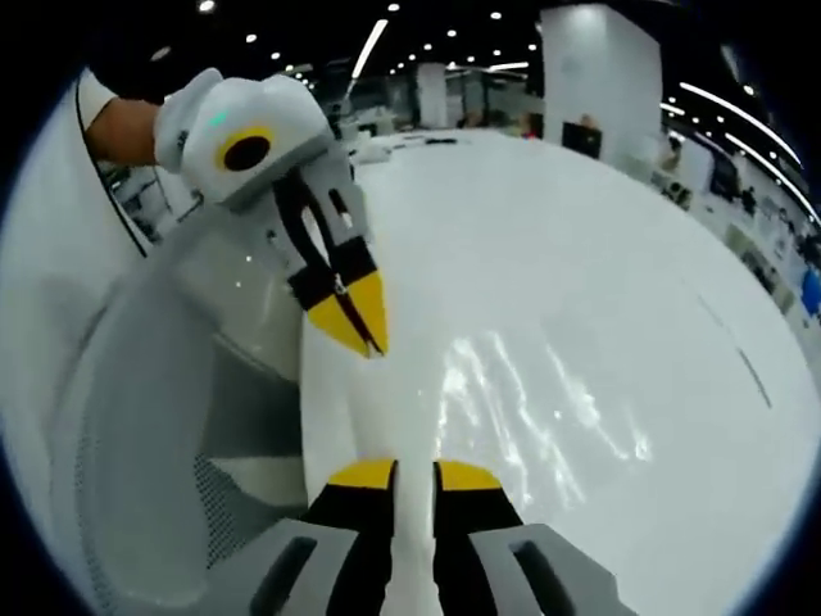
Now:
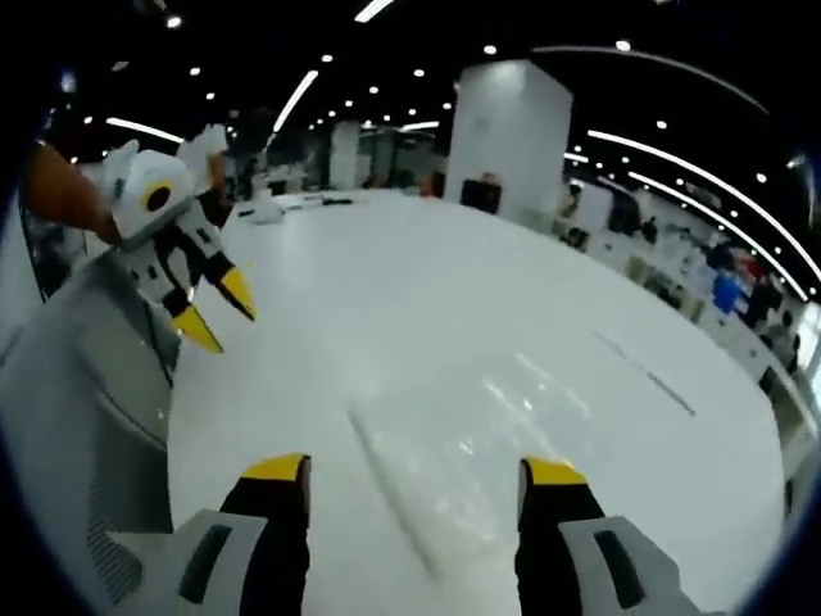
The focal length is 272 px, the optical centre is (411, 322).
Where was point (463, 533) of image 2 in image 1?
[548, 430]
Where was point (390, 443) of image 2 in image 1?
[502, 340]
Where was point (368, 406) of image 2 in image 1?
[486, 306]
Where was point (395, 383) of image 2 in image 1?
[509, 293]
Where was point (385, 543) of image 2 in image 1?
[485, 424]
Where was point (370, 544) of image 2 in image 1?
[472, 423]
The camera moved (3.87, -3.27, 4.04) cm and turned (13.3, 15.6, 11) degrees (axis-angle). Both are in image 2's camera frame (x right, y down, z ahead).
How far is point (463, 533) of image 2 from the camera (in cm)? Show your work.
In image 1: (548, 430)
Lens distortion: too large to triangulate
Estimated depth ~ 13.7 cm
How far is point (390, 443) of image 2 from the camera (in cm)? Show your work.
In image 1: (502, 340)
Lens distortion: too large to triangulate
Estimated depth ~ 19.3 cm
